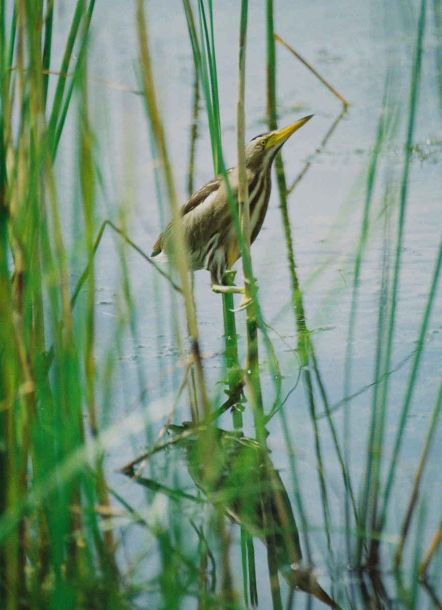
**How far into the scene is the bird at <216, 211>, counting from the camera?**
Along the camera's viewing axis, the bird at <216, 211> is 134 cm out.

